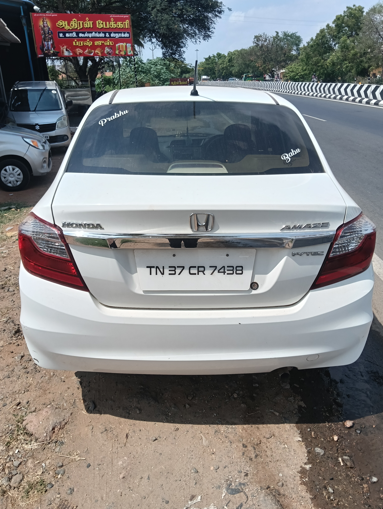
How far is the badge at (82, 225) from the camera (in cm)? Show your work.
Opposite edges: (62, 224), (102, 226)
True size ~ 16.4 cm
Apparent size = sqrt((102 - 62)**2 + (226 - 224)**2) = 40 px
Focal length ~ 400 px
Depth = focal length * true size / apparent size = 400 * 16.4 / 40 = 164.0 cm
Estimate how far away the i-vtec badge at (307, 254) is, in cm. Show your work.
Opposite edges: (291, 254), (323, 253)
True size ~ 13.8 cm
Apparent size = sqrt((323 - 291)**2 + (254 - 253)**2) = 32 px
Depth = focal length * true size / apparent size = 400 * 13.8 / 32 = 172.5 cm
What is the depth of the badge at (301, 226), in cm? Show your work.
Opposite edges: (281, 227), (329, 224)
True size ~ 19.9 cm
Apparent size = sqrt((329 - 281)**2 + (227 - 224)**2) = 48 px
Depth = focal length * true size / apparent size = 400 * 19.9 / 48 = 165.8 cm
